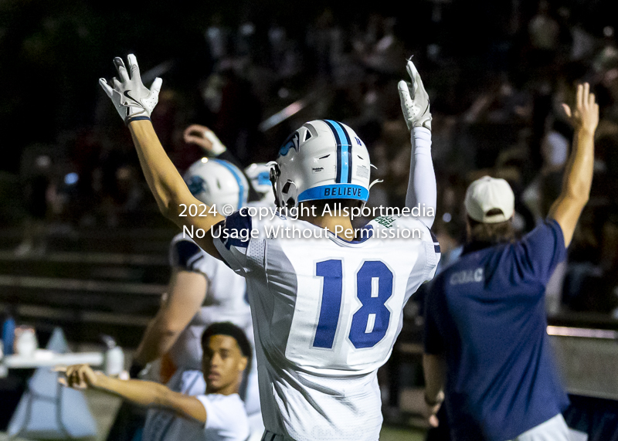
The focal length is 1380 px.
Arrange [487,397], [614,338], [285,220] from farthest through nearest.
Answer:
[614,338] > [487,397] > [285,220]

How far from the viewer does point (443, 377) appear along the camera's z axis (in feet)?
21.9

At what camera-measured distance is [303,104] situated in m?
26.2

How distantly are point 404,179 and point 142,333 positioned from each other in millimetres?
4377

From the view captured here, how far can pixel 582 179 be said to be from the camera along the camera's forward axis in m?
5.71

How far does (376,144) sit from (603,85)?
409 centimetres

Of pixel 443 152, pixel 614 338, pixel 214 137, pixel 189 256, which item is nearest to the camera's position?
pixel 189 256

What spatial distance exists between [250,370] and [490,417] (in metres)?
2.21

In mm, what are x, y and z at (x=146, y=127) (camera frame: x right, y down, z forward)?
(-526, -300, 4469)

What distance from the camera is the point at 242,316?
25.1 ft

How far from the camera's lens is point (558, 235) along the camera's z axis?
5684 mm

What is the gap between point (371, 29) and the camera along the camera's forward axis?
25.1 m

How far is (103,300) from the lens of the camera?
867 inches

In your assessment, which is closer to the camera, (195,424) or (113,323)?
(195,424)

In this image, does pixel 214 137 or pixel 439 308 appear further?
pixel 214 137

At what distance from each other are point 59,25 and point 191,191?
103ft

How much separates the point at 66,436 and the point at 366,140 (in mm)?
8779

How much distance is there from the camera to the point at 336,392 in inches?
177

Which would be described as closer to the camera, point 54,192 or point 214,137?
point 214,137

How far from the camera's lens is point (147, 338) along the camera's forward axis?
7.11 meters

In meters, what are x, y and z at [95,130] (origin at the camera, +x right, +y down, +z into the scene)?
(-4.88, -2.06, 31.52)

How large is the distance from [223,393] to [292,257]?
3119mm

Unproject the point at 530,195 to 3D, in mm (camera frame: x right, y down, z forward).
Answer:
(2600, -290, 16219)
